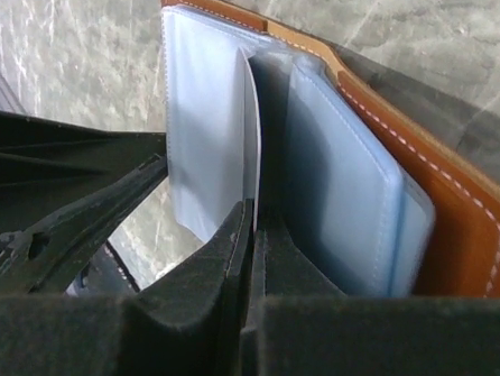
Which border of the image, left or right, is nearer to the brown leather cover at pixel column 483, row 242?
Right
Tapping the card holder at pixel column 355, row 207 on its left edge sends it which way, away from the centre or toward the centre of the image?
Away from the centre
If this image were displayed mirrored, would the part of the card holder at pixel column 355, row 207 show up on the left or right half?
Left
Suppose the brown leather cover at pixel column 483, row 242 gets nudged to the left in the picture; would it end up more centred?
Yes
